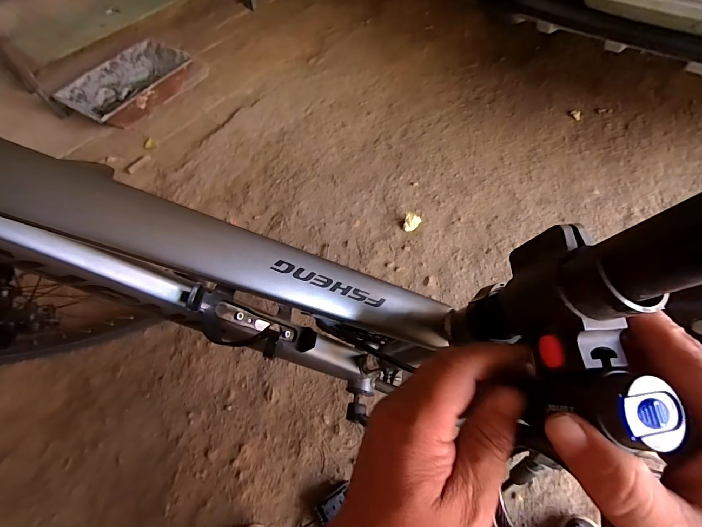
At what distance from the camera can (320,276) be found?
0.23 m

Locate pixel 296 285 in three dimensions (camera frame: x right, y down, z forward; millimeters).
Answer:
(-35, 14, 220)

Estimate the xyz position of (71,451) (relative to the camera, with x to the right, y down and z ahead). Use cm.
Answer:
(-59.3, 39.9, 73.3)

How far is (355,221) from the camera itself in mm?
1033

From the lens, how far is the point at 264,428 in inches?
29.44

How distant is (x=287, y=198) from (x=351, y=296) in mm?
909

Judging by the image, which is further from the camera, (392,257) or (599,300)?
(392,257)

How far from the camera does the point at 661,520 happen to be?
12.2 cm

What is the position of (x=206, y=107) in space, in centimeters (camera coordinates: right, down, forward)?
(-55.5, -59.8, 132.8)

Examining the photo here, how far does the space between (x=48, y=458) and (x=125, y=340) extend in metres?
0.26

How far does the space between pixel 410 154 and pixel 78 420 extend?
3.801ft

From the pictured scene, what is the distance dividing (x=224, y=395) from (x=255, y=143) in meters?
0.85

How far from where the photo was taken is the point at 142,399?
2.559 feet

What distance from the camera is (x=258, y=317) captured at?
0.37 meters

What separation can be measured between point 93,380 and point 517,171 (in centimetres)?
129.8

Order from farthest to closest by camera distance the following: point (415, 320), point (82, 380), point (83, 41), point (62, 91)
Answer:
point (83, 41), point (62, 91), point (82, 380), point (415, 320)

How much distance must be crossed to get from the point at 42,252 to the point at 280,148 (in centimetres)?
104.6

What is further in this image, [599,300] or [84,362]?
[84,362]

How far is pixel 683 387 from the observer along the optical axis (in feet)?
0.47

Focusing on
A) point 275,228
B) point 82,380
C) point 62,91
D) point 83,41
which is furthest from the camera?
point 83,41

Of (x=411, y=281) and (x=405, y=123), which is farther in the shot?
(x=405, y=123)

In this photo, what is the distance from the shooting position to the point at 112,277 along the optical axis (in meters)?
0.28

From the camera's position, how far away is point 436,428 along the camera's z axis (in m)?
0.17
